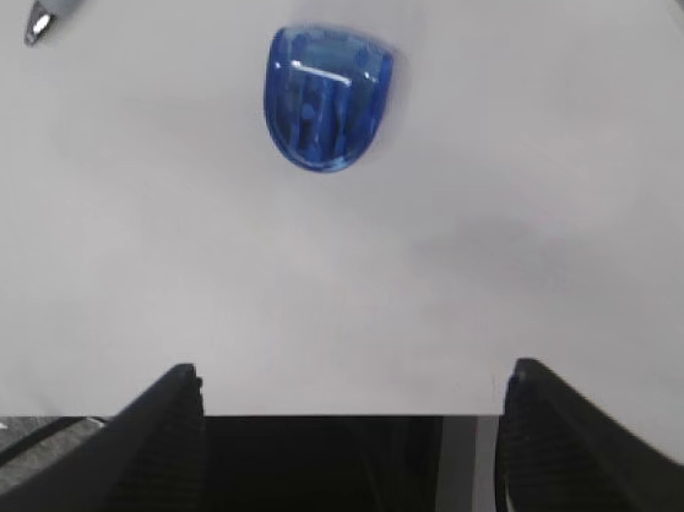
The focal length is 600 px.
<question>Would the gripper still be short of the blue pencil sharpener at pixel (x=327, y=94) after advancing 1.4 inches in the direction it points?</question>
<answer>Yes.</answer>
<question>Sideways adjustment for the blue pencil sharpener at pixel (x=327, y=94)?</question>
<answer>Left: 0.2 inches.</answer>
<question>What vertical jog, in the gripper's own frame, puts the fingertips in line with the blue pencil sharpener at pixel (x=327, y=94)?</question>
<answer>Up: 1.6 inches.</answer>
